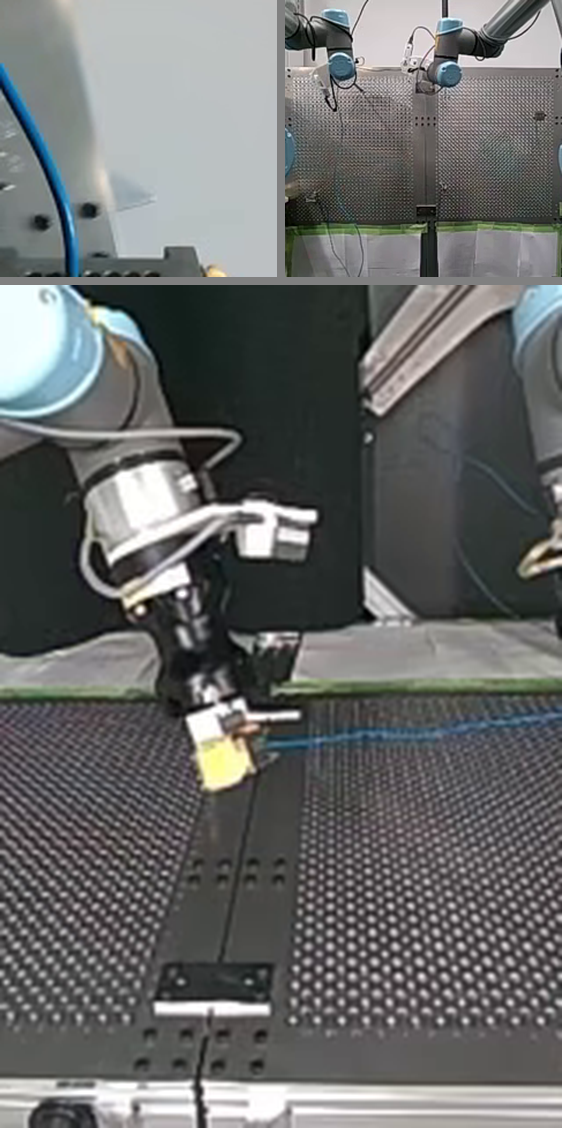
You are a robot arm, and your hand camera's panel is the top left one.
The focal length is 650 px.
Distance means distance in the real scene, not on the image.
Between the point at column 273, row 14 and the point at column 70, row 162, how far is it? 166 mm
Estimate how far the point at column 94, row 103 lies from the point at column 151, row 7 in the physical scene. 69 mm
Using depth, how far is the point at column 140, row 9 from the point at column 16, row 86? 93 mm
